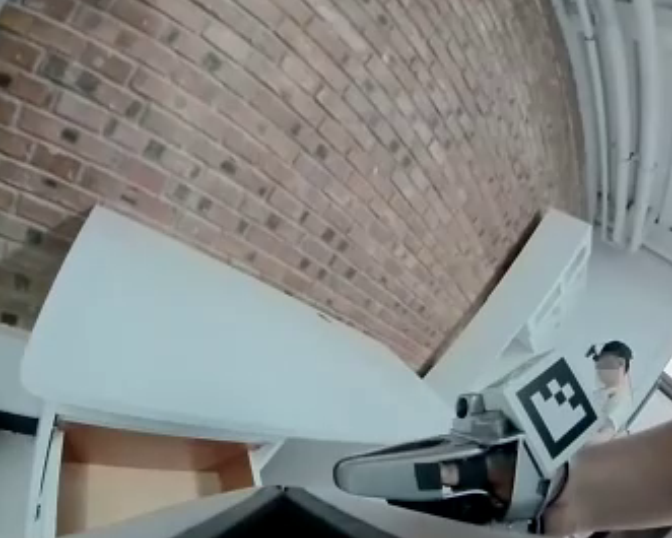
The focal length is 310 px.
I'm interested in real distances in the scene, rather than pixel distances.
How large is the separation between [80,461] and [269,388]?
29.7 centimetres

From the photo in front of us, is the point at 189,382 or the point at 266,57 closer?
the point at 189,382

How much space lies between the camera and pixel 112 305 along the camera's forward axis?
0.304 metres

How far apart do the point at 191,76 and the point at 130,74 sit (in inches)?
5.22

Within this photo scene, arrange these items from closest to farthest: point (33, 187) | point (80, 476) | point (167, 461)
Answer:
point (80, 476) < point (167, 461) < point (33, 187)

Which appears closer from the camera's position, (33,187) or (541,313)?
(33,187)

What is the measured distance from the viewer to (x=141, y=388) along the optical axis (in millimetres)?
222

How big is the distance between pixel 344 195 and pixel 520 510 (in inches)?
35.89

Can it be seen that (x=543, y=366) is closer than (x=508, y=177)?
Yes

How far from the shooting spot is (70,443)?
0.246 m

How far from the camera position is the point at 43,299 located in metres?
0.565

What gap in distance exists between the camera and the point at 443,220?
1301mm

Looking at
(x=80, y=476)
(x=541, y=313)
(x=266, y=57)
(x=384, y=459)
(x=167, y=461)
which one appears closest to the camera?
(x=384, y=459)

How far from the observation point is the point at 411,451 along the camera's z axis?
0.635ft

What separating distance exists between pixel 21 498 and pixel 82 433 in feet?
2.115

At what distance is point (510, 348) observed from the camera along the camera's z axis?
81.59 inches

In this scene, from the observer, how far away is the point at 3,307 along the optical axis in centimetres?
50.0

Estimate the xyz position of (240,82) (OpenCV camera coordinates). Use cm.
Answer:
(-20.8, -45.4, 68.3)

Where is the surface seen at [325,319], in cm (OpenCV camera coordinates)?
(-3.2, 17.0, 103.2)

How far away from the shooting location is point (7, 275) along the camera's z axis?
19.45 inches

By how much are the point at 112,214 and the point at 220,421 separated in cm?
59.6

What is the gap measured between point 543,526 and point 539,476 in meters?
0.053

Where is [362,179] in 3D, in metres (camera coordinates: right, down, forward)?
(0.085, -0.282, 0.991)
